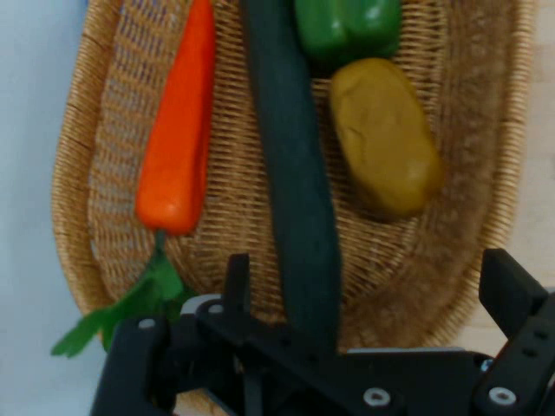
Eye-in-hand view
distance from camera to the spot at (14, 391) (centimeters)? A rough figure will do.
39
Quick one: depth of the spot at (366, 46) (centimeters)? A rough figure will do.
31
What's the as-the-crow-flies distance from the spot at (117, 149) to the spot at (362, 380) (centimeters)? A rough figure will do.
29
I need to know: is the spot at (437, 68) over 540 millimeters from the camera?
No
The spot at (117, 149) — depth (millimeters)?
354
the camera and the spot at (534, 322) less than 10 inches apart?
Yes
